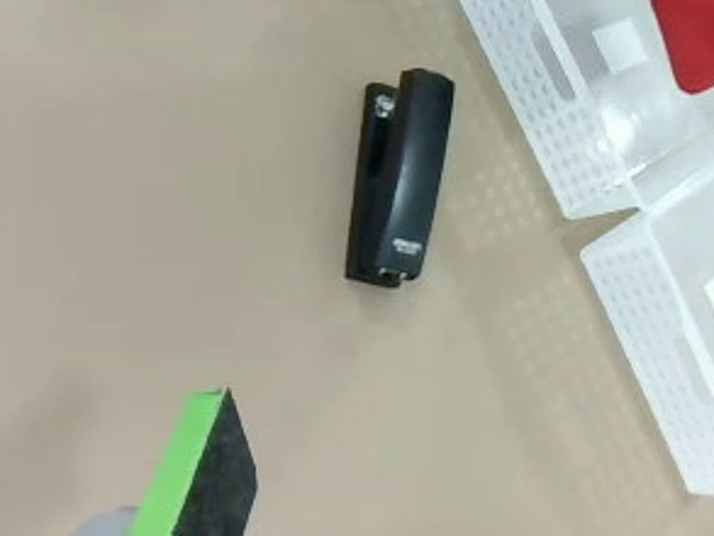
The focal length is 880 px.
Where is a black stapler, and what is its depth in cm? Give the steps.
Position in the image: (405, 127)
Opposite edges: (387, 286), (411, 69)
Size in pixels = sqrt((411 - 387)^2 + (286 - 69)^2) = 218 px
Physical size ≈ 11.8 cm
Depth = focal length * physical size / size in pixels = 880 * 11.8 / 218 = 47.6 cm
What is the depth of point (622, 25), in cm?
66.2
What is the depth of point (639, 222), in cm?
51.4
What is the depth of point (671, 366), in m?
0.53
